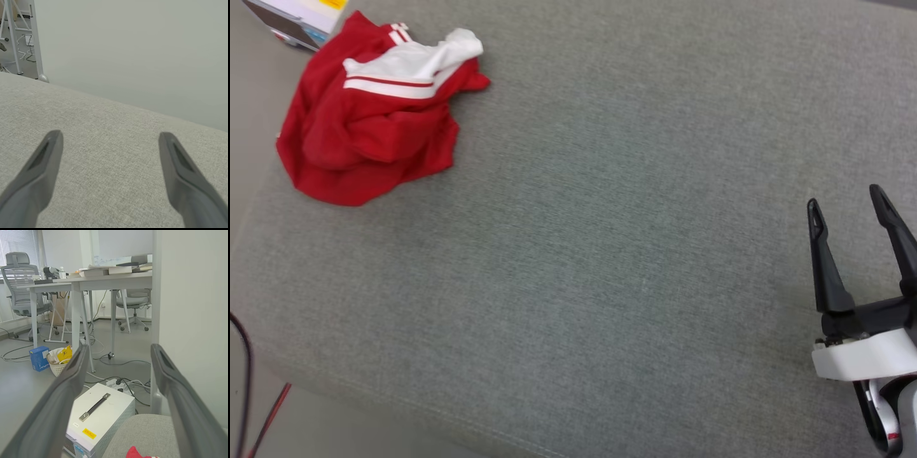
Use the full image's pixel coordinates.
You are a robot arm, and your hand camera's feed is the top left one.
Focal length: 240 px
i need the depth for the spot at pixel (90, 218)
0.182 meters
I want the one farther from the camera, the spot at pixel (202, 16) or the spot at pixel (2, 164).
the spot at pixel (202, 16)
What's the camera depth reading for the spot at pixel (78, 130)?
0.289 meters
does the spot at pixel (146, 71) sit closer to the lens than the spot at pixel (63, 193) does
no
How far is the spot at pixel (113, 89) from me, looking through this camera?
0.660 meters
